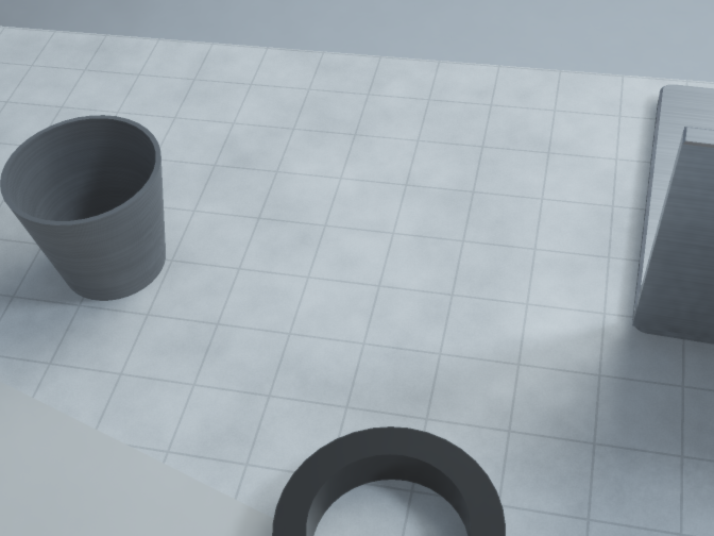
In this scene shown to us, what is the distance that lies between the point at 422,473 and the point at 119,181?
26.5 cm

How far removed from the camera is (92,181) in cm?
62.6

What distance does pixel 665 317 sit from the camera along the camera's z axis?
21.32 inches

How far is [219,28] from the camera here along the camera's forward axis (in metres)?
2.048

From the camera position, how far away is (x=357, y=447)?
0.502 m

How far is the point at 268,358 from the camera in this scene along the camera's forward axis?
0.573 meters

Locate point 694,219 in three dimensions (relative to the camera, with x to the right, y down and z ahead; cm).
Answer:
(14.5, -2.1, 44.1)

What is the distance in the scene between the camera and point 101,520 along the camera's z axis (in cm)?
51.2

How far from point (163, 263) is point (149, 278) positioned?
1.6 centimetres

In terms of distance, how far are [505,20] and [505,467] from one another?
160.7cm

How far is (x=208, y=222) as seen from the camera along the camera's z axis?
64.8 centimetres

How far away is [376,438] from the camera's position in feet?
1.656

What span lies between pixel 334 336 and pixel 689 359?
7.65 inches

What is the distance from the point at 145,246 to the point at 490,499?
0.245 m

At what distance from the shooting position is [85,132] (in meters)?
0.606

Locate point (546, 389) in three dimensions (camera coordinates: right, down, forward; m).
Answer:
(0.101, 0.065, 0.547)

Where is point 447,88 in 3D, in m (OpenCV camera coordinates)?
(0.064, -0.126, 0.721)
